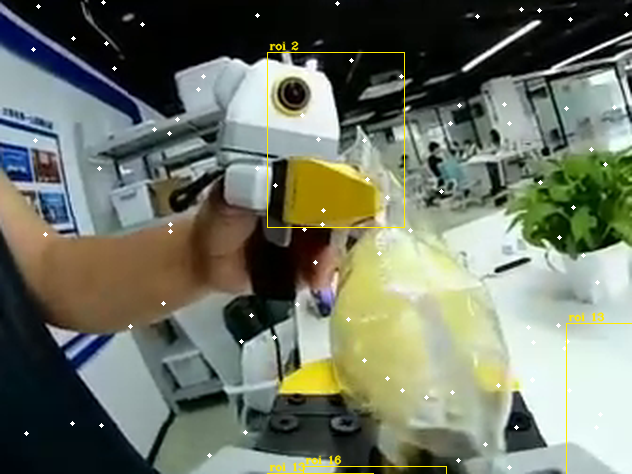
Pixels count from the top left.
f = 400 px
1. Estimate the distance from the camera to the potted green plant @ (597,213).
0.59 meters.
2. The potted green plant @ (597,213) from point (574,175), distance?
0.08 meters.
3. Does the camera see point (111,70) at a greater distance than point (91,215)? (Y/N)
Y.
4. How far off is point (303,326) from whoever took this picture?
1.30 meters.
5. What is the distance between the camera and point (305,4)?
3.05 meters.
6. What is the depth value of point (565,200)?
0.63 meters.
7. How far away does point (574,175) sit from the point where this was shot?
0.61 meters.
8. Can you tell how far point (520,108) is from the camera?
4.85 meters.
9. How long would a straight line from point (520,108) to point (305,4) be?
3.52 meters.
